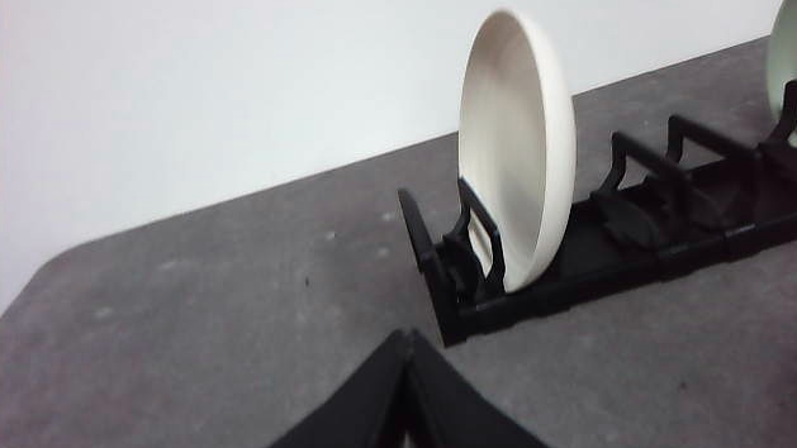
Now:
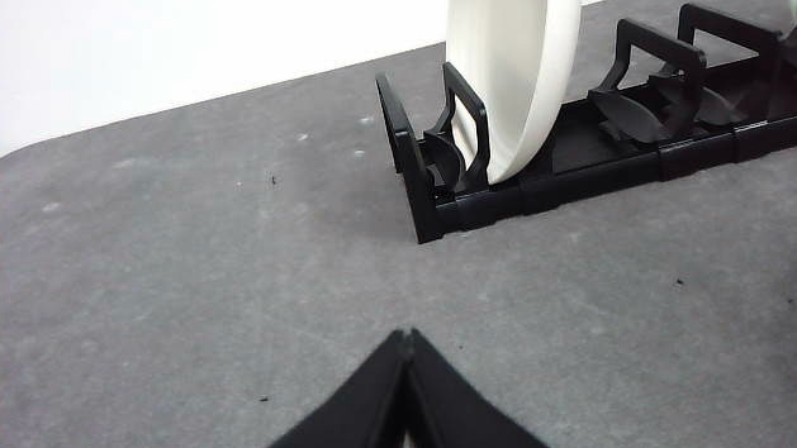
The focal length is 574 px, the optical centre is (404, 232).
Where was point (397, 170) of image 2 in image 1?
[419, 270]
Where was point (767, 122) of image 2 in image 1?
[755, 224]
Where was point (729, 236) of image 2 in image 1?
[725, 338]
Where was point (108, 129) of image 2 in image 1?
[149, 228]
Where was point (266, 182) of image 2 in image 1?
[301, 284]
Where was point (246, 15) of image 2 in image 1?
[274, 121]
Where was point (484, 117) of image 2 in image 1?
[497, 236]
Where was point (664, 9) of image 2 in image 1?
[658, 96]
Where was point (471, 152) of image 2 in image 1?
[488, 259]
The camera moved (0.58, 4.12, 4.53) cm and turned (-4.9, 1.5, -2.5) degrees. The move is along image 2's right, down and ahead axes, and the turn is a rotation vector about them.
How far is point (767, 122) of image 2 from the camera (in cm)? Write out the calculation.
Same point in image 1: (755, 224)
Lens distortion: small
Corrected for the turn = (755, 224) rotated by (4.9, -1.5, 2.5) degrees = (737, 190)
Disparity in y = 190 - 122 = 68 px
Pixels from centre = 190 - 232 = -42 px
Depth = (focal length * move down - pixels from centre * move ahead) / disparity = (574 * 4.12 - (-42) * 4.53) / 68 = (2364.88 - (-190.26)) / 68 = 2555.14 / 68 = 37.6 cm
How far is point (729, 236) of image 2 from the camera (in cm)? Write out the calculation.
Same point in image 1: (725, 338)
Lens distortion: small
Corrected for the turn = (725, 338) rotated by (4.9, -1.5, 2.5) degrees = (698, 300)
Disparity in y = 300 - 236 = 64 px
Pixels from centre = 300 - 232 = 68 px
Depth = (focal length * move down - pixels from centre * move ahead) / disparity = (574 * 4.12 - 68 * 4.53) / 64 = (2364.88 - 308.04) / 64 = 2056.84 / 64 = 32.1 cm
